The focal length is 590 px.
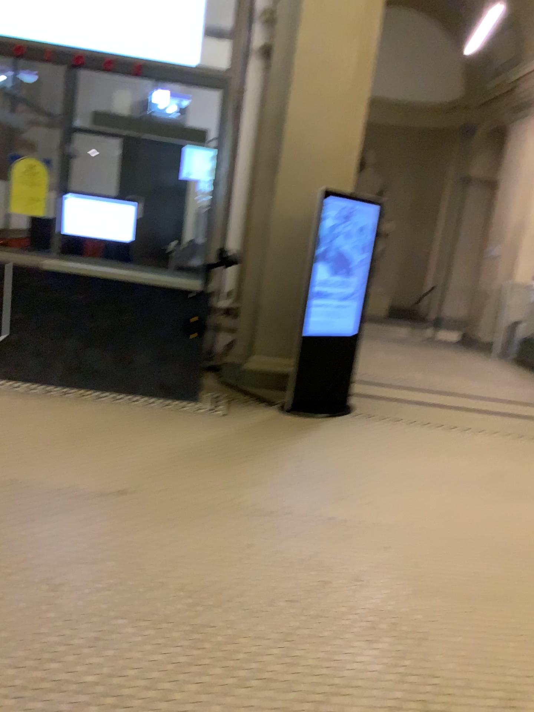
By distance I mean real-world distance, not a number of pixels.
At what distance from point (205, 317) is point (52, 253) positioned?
1272 millimetres

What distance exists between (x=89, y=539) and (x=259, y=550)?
2.41ft

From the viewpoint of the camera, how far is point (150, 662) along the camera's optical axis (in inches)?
73.8

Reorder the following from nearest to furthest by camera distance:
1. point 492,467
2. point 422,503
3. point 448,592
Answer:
point 448,592 → point 422,503 → point 492,467

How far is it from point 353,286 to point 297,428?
1.31 meters

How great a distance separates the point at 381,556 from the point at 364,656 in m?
0.70

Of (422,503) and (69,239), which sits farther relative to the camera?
(69,239)

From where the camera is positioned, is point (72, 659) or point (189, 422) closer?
point (72, 659)

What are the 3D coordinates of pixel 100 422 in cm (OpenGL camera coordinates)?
(-110, -49, -389)

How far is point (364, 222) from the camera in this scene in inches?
188

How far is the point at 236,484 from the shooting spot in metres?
3.28

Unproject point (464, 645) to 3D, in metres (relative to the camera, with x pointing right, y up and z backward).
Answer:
(0.73, -1.09, -2.17)

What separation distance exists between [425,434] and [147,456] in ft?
7.36

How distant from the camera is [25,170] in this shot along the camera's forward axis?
4387mm

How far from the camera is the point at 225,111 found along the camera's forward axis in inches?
174

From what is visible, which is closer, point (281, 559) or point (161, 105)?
point (281, 559)

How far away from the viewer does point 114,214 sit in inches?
185

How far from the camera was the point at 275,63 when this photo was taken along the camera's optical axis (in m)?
4.50

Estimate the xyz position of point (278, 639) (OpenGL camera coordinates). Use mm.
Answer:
(42, -1017, -2055)

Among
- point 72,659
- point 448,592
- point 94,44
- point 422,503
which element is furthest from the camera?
point 94,44

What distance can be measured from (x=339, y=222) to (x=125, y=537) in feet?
9.84

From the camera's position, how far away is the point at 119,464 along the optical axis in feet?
10.9

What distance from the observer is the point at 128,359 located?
4.69 m
